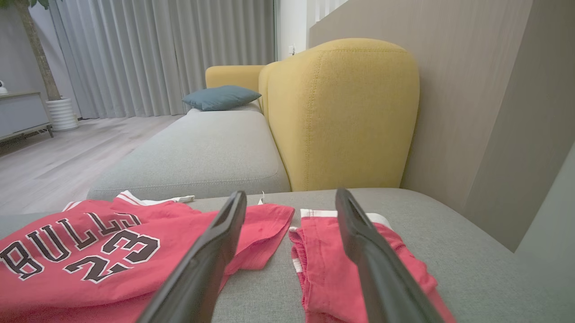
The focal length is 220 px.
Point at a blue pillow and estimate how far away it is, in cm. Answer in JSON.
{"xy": [216, 99], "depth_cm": 155.9}
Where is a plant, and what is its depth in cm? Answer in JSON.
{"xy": [45, 66], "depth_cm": 235.4}
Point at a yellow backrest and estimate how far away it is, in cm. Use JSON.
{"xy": [342, 91], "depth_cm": 48.8}
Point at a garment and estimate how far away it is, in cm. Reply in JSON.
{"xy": [90, 259], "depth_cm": 26.4}
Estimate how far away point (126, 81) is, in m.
3.158
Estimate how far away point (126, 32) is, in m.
2.908
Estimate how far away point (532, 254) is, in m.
0.523
